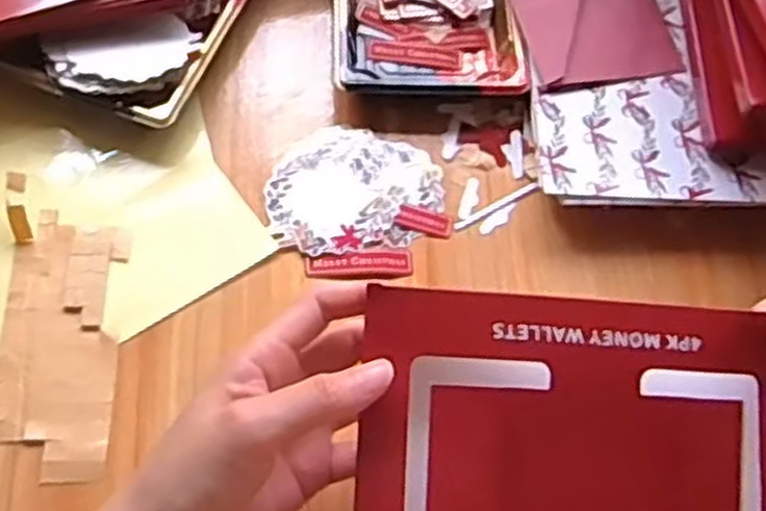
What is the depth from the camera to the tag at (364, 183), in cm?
47.2
